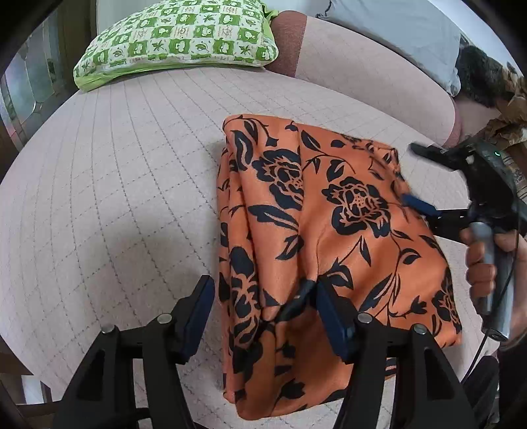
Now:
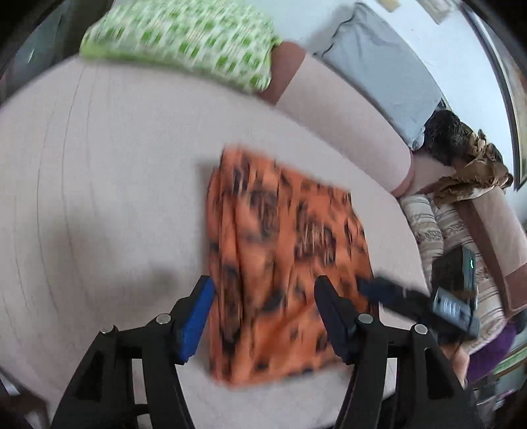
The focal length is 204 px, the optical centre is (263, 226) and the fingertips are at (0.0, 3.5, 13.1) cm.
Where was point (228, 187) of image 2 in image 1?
[233, 160]
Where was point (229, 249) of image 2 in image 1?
[239, 235]
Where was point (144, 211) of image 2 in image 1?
[153, 210]
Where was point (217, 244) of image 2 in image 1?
[226, 230]
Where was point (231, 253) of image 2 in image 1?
[242, 239]
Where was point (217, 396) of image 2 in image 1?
[232, 419]
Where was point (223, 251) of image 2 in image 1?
[231, 239]
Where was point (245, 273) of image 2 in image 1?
[261, 261]
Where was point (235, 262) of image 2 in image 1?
[246, 250]
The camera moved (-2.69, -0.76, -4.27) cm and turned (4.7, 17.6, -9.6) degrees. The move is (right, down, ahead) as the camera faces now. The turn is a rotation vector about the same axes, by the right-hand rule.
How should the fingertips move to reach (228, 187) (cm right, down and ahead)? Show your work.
Same point in image 1: (233, 160)
Lens distortion: small
Without the rotation = (233, 160) rotated by (-4.7, -17.6, 9.6) degrees = (177, 163)
Shift in x = 177 - 228 = -51 px
Pixels from centre = 177 - 263 = -86 px
Depth = (focal length * move right - pixels from centre * move ahead) / shift = (204 * (-2.69) - (-86) * (-4.27)) / (-51) = (-548.76 - 367.22) / (-51) = -915.98 / (-51) = 18.0 cm
Right of the camera = (x - centre x) * depth / focal length = (228 - 263) * 18.0 / 204 = -3.1 cm
Down from the camera = (y - centre y) * depth / focal length = (187 - 226) * 18.0 / 204 = -3.4 cm
From the fingertips = (right, down, depth) - fingertips = (-3.1, -3.4, 18.0) - (0.0, 3.5, 13.1) = (-3.1, -6.9, 4.9) cm
Between the fingers? no
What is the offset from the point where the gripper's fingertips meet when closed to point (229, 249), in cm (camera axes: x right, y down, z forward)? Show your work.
Same point in image 1: (239, 235)
Lens distortion: small
Without the rotation = (239, 235) rotated by (-4.7, -17.6, 9.6) degrees = (168, 243)
Shift in x = 168 - 229 = -61 px
Pixels from centre = 168 - 263 = -95 px
Depth = (focal length * move right - pixels from centre * move ahead) / shift = (204 * (-2.69) - (-95) * (-4.27)) / (-61) = (-548.76 - 405.65) / (-61) = -954.41 / (-61) = 15.6 cm
Right of the camera = (x - centre x) * depth / focal length = (229 - 263) * 15.6 / 204 = -2.6 cm
Down from the camera = (y - centre y) * depth / focal length = (249 - 226) * 15.6 / 204 = 1.8 cm
From the fingertips = (right, down, depth) - fingertips = (-2.6, 1.8, 15.6) - (0.0, 3.5, 13.1) = (-2.6, -1.7, 2.5) cm
Between the fingers? no
